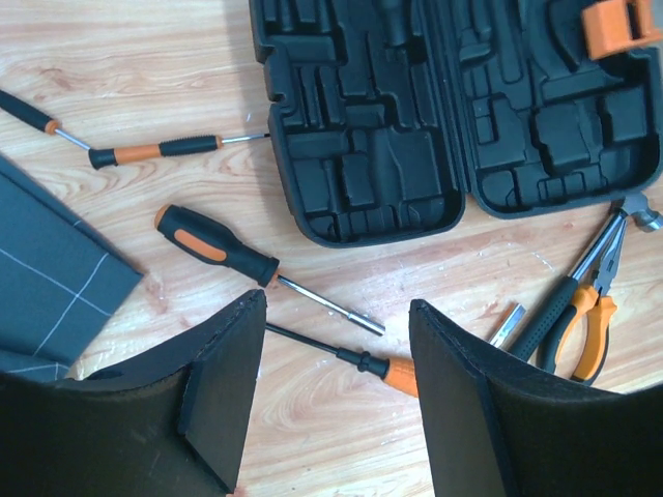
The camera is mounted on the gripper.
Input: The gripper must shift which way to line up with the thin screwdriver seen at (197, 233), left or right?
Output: left
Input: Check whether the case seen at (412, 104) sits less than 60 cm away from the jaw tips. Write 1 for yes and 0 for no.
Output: 1
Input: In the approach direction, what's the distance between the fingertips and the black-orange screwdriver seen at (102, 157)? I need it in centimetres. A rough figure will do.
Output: 16
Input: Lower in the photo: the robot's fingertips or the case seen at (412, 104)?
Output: the robot's fingertips
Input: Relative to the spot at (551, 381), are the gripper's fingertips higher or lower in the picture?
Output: higher
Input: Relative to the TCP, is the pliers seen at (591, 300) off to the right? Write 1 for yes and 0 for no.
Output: 1
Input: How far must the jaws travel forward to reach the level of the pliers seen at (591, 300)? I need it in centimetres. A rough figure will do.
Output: 12
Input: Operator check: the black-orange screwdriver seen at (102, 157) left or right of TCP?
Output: left
